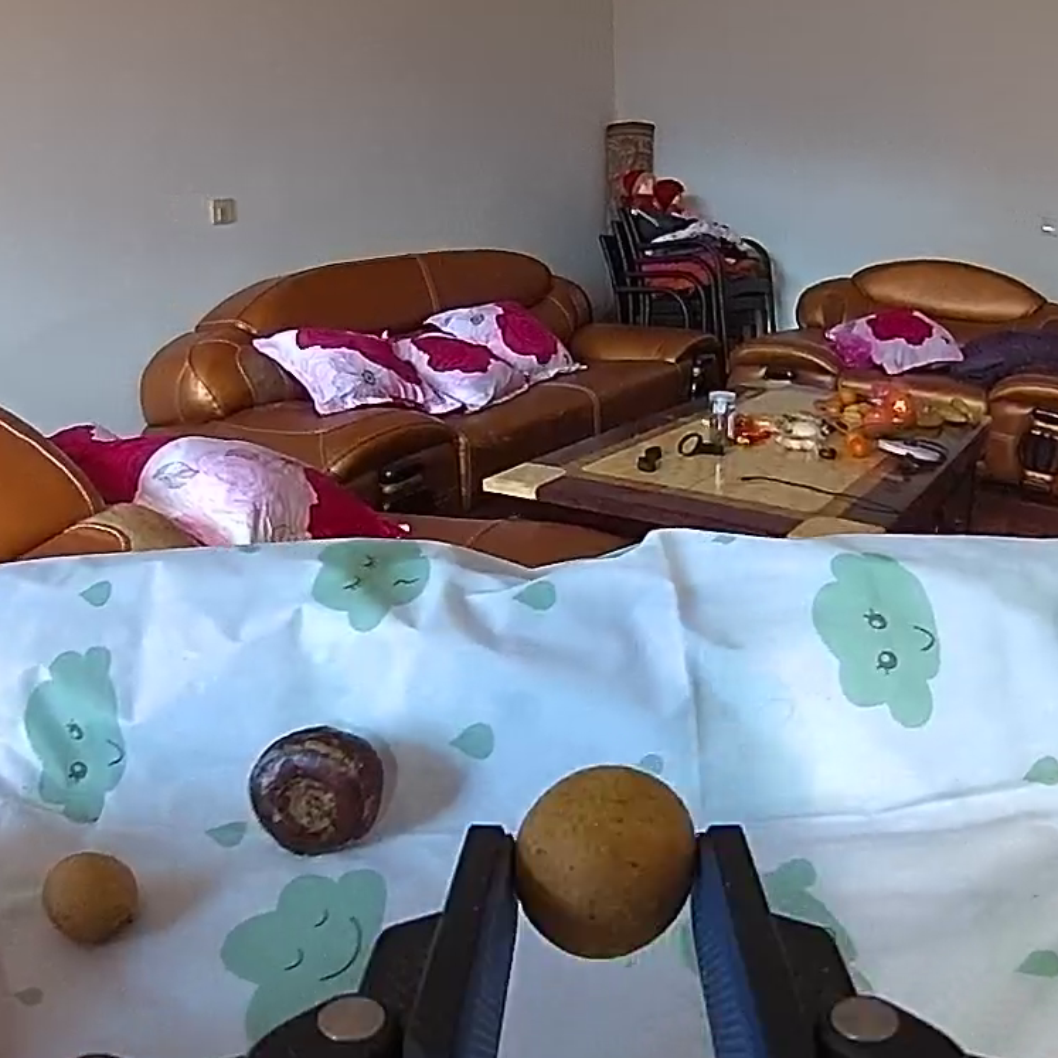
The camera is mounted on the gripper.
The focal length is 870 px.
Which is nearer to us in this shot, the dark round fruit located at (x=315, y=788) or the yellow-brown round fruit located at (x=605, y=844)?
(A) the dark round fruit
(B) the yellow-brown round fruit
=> (B) the yellow-brown round fruit
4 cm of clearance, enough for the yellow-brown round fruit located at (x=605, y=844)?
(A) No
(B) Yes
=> (B) Yes
